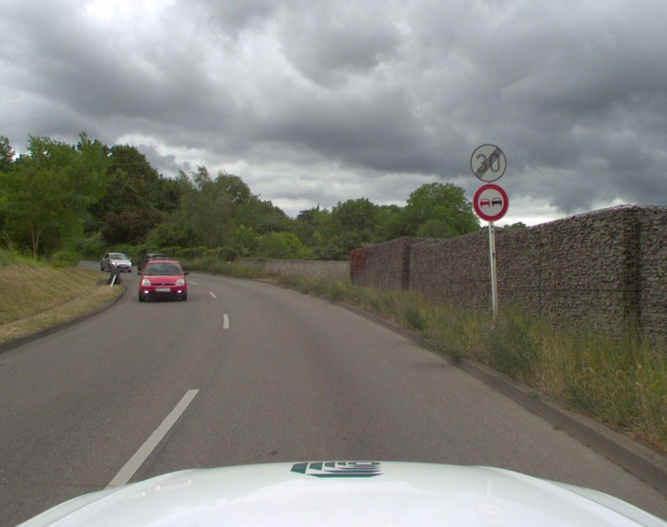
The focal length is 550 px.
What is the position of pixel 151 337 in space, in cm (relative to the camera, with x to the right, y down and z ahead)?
(-369, 148, 1100)

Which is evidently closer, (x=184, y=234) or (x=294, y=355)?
(x=294, y=355)

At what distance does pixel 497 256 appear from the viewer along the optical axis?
1022 centimetres

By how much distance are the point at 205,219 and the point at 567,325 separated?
57133 millimetres

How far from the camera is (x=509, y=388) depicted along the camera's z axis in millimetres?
6051

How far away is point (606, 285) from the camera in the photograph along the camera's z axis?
22.7ft

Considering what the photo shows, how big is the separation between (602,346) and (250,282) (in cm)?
2706

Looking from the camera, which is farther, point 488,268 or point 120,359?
point 488,268

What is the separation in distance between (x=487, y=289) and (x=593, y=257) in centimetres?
339

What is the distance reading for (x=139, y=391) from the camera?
6569 mm

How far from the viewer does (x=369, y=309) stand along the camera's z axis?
14460 mm

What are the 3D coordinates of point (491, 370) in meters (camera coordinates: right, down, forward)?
(1.92, 1.28, 6.71)

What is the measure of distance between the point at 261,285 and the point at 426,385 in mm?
22578

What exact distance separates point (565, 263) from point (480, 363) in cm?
207

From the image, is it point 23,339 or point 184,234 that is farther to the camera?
point 184,234

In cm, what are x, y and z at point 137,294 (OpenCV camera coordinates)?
(-812, 126, 2247)

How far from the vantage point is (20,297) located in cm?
1532

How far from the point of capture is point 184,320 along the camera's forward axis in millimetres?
13878

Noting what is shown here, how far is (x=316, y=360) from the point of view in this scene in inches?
324

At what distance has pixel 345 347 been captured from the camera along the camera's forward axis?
9.40 m

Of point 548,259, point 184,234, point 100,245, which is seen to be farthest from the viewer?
point 100,245

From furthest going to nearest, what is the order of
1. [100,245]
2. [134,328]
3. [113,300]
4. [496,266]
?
1. [100,245]
2. [113,300]
3. [134,328]
4. [496,266]

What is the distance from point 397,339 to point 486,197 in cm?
308
